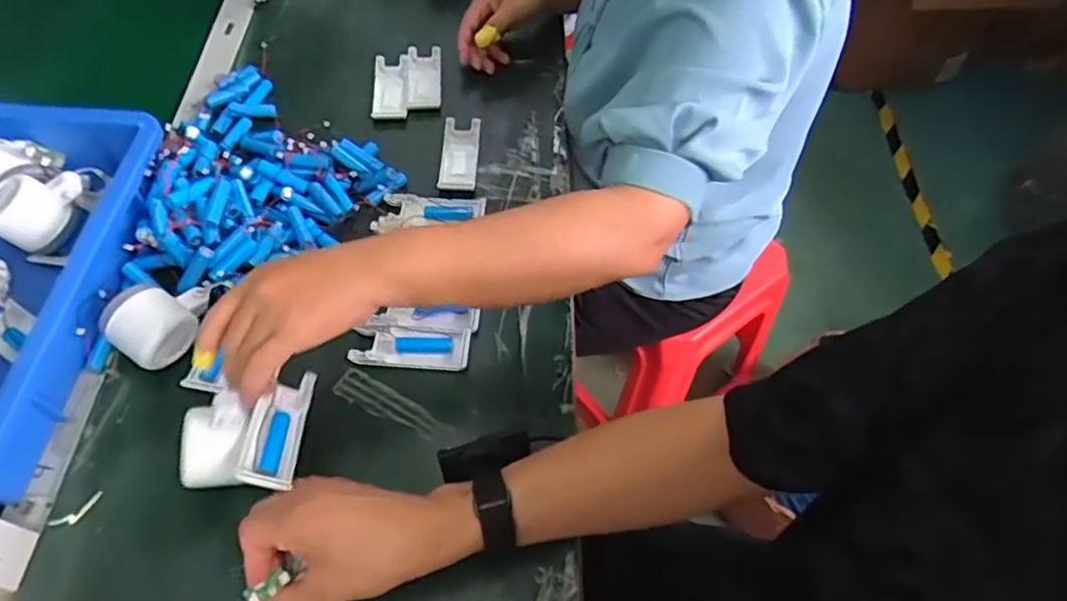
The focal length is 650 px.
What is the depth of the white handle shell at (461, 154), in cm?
70.8
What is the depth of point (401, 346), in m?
0.576
